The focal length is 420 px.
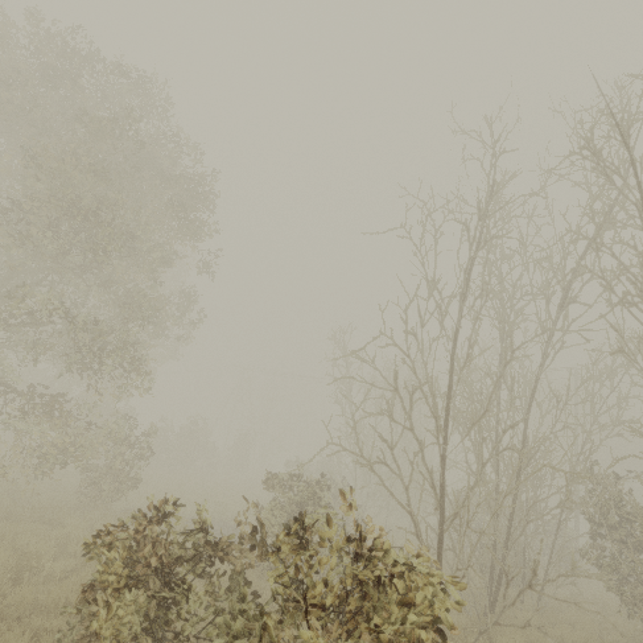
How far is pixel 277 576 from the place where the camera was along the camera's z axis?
364 cm

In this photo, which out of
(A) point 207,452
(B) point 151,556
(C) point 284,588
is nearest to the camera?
(C) point 284,588

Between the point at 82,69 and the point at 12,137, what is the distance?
11.3 feet

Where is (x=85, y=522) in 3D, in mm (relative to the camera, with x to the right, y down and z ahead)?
(-5916, 5046, 11845)

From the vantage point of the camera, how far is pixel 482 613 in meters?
11.5

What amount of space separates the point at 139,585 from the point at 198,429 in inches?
1139

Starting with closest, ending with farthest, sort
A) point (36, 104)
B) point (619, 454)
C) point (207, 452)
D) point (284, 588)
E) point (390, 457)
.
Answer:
point (284, 588), point (36, 104), point (390, 457), point (207, 452), point (619, 454)

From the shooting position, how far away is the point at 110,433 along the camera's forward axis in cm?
1376

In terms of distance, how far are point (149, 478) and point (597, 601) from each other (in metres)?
20.6

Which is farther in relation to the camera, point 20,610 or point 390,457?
point 390,457

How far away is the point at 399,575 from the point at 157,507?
299 cm

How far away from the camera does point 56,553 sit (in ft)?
34.0

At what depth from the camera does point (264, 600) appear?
9.62 meters

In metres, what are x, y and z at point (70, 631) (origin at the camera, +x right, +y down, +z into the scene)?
(-2.99, 3.74, 5.77)

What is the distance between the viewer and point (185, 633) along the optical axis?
4.82 metres

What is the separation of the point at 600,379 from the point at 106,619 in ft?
49.5

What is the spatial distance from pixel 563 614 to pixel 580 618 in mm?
694

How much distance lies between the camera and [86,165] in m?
11.3

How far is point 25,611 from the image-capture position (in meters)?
7.42

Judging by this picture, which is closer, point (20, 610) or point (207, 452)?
point (20, 610)

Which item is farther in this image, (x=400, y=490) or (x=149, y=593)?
(x=400, y=490)
